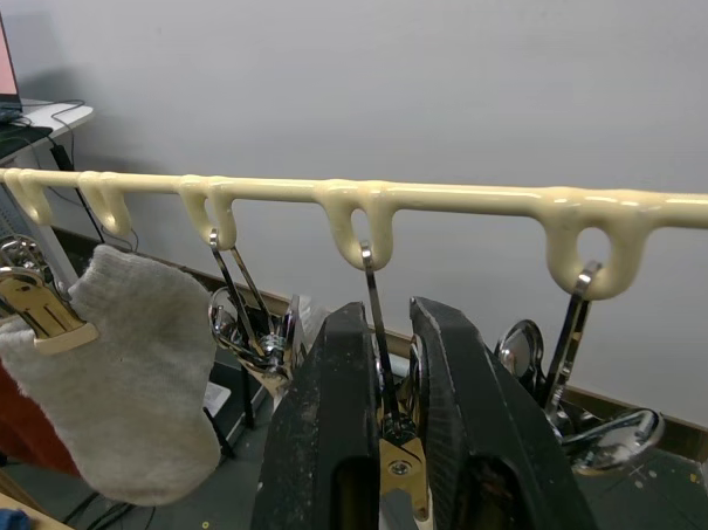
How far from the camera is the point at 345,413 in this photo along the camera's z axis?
0.213 feet

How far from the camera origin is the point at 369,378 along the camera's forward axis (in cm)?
7.1

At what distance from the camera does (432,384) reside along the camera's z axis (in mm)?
78

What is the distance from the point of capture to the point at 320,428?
6.3 centimetres

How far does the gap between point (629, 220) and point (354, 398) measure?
0.209 feet

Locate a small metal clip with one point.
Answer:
[397, 454]

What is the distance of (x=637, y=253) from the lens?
9.6 centimetres

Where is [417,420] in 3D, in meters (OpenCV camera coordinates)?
(0.013, 0.032, 0.095)

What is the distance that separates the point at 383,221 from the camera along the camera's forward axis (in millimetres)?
108

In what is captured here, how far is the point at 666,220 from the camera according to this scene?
87 mm

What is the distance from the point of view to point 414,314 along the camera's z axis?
0.317 ft

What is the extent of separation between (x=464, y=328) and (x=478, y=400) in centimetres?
1.8

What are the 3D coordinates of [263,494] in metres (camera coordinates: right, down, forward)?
(-0.012, 0.030, 0.059)
